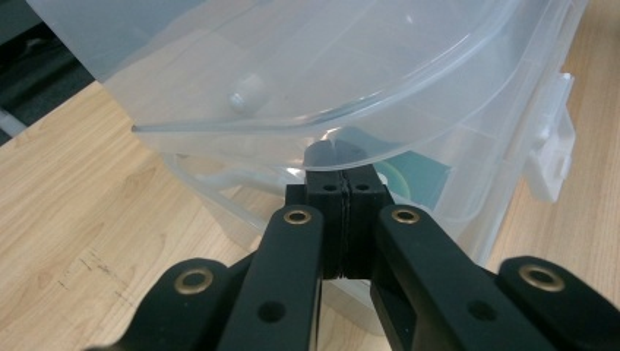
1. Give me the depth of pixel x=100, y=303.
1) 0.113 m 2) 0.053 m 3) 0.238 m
3
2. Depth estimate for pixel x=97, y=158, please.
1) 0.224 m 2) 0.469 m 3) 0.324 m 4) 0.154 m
3
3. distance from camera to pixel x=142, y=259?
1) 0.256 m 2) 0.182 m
1
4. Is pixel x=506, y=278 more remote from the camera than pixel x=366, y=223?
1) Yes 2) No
2
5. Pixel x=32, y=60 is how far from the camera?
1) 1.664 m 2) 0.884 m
1
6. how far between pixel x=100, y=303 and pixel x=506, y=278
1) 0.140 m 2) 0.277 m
2
